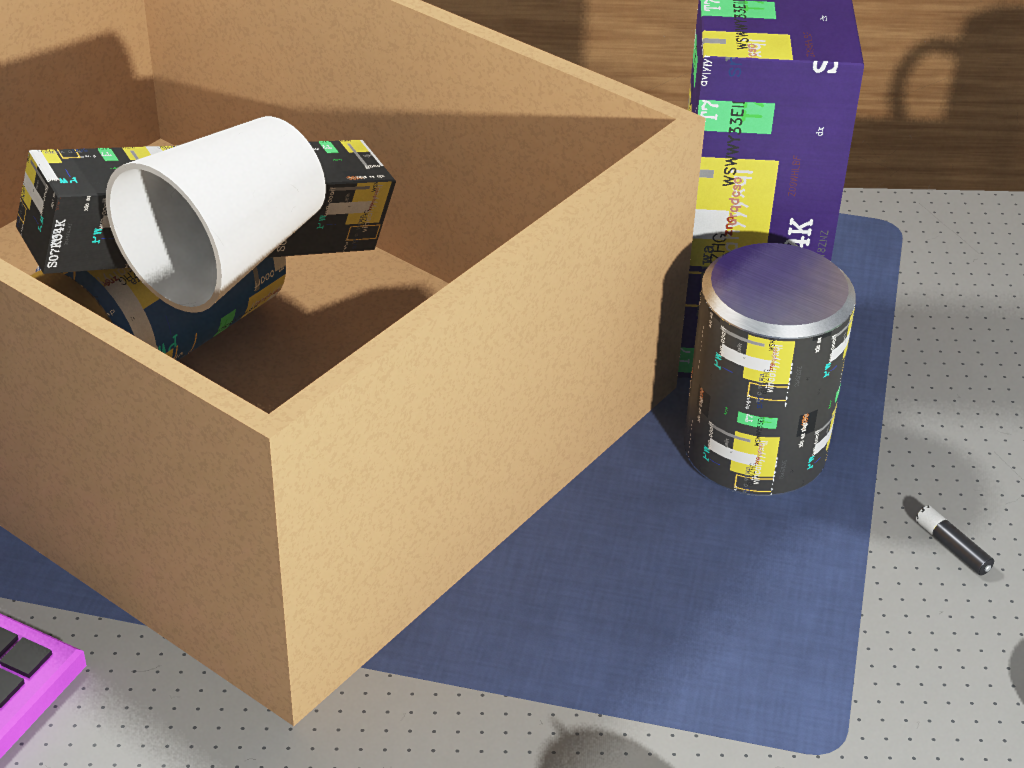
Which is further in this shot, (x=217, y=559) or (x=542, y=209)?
(x=542, y=209)

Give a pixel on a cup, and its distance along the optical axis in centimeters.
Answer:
(231, 199), 81.8 centimeters

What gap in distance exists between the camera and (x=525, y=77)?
91.6 cm

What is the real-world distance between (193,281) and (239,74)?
9.50 inches

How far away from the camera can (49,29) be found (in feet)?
3.40

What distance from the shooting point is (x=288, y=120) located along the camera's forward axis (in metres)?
1.06

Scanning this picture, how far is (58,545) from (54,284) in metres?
0.14

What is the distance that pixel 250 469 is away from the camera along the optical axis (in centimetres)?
70.5

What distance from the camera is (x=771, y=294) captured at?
33.87 inches

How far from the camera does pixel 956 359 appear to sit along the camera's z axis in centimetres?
100.1

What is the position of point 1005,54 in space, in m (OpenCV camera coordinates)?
(0.381, -0.254, 1.393)

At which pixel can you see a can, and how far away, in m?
(767, 367), 0.854 m

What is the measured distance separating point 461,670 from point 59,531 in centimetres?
20.0

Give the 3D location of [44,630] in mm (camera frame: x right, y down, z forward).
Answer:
(-216, 114, 833)

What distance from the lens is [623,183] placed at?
828mm

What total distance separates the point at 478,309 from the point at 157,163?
16.6cm

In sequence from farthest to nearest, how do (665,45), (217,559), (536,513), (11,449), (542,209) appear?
1. (665,45)
2. (542,209)
3. (536,513)
4. (11,449)
5. (217,559)

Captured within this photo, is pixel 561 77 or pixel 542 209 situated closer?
pixel 561 77

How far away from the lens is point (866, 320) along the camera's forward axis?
1026mm
